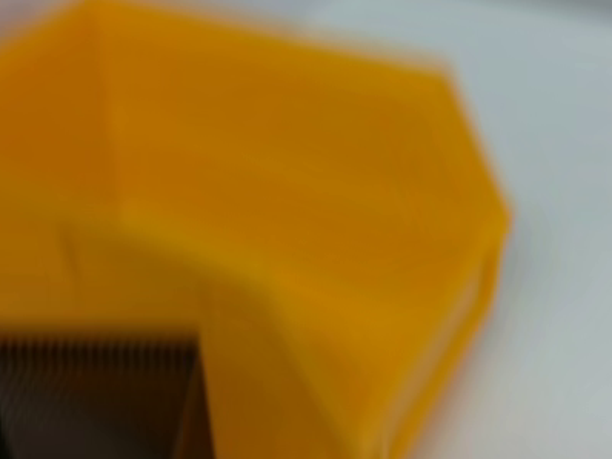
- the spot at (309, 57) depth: 378 millimetres
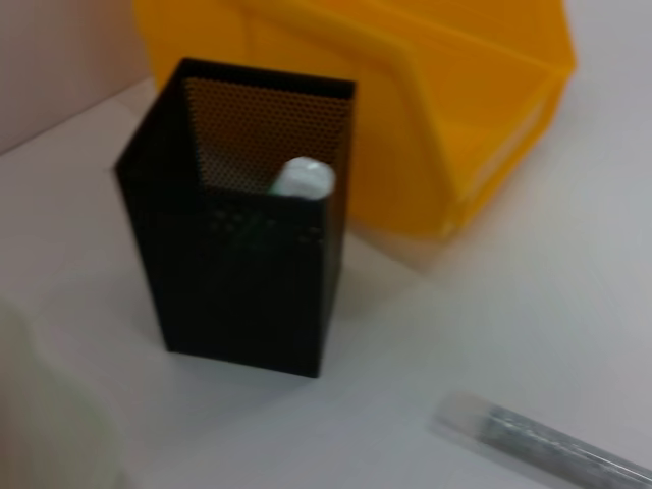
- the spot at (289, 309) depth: 238 millimetres
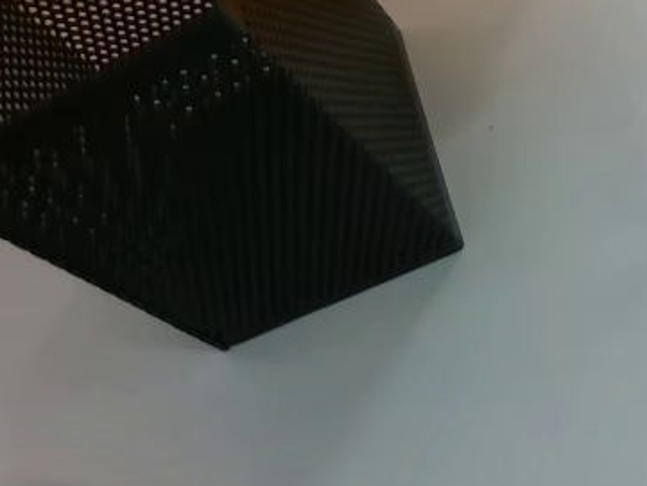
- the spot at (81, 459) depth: 292 millimetres
